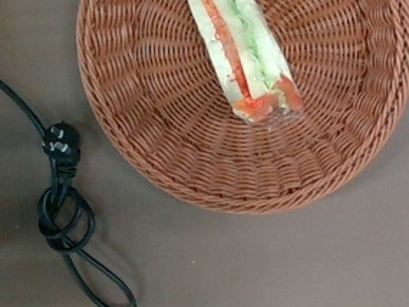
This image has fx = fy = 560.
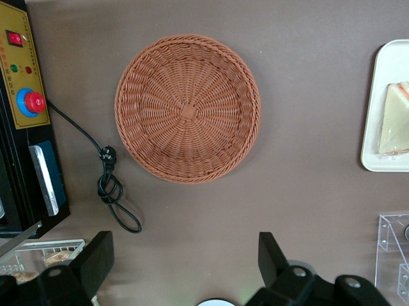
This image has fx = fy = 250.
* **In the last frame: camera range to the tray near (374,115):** 51.2 cm
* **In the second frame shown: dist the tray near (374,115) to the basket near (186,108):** 39.1 cm
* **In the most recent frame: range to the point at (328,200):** 57.0 cm
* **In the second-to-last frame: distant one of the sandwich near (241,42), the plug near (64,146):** the plug
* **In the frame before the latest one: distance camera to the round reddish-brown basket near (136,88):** 54.7 cm
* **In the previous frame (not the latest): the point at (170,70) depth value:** 53.9 cm
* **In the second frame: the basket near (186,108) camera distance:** 52.6 cm
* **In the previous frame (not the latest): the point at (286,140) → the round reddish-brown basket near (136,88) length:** 15.1 cm
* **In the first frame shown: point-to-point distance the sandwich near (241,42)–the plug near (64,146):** 22.6 cm
